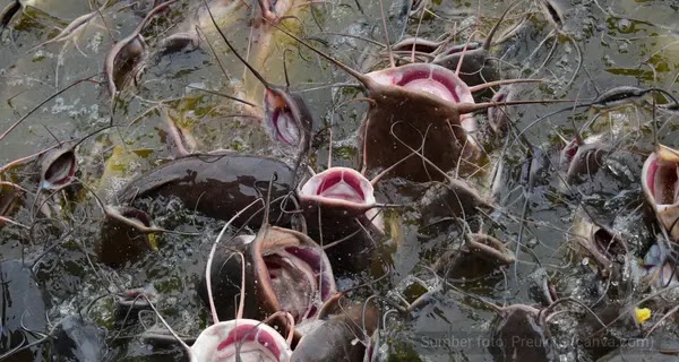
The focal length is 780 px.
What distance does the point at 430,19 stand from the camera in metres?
3.36

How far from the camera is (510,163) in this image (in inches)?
112

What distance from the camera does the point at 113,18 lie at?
3.54 m

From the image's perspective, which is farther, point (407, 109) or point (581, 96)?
point (581, 96)

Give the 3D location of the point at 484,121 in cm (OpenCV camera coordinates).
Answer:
(55, -22, 293)

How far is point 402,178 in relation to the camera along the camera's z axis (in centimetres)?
274

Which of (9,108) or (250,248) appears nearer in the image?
(250,248)

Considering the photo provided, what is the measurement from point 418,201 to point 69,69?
1.68 m

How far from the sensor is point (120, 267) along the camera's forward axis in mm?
2705

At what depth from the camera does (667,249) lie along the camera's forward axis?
247cm

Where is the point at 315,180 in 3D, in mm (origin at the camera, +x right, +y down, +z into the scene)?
(-78, -2, 2520)

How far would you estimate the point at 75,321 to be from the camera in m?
2.54

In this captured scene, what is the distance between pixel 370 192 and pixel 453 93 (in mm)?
477

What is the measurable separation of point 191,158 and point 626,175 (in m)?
1.51

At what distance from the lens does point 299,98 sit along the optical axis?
117 inches

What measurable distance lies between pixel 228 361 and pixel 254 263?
29cm

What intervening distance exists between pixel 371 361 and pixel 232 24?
1655 millimetres

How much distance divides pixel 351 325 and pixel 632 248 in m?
0.99

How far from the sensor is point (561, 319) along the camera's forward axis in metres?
2.44

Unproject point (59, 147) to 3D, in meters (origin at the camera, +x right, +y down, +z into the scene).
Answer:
(-1.05, -0.13, 2.94)

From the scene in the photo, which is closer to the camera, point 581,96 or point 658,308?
point 658,308
